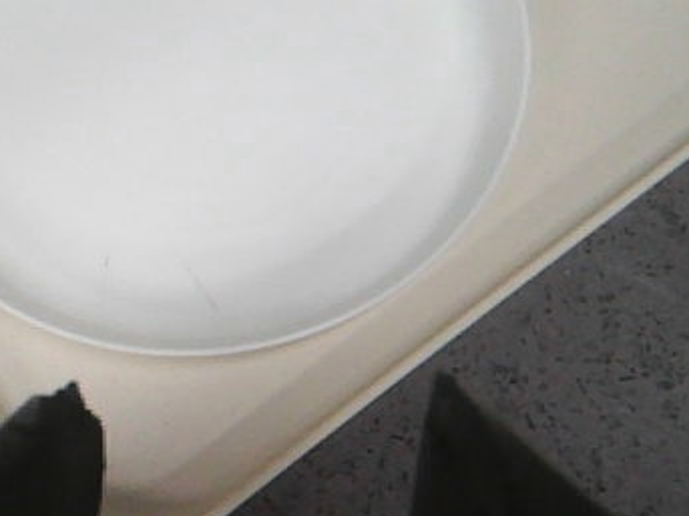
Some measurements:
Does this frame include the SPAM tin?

no

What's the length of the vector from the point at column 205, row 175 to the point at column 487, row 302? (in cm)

8.5

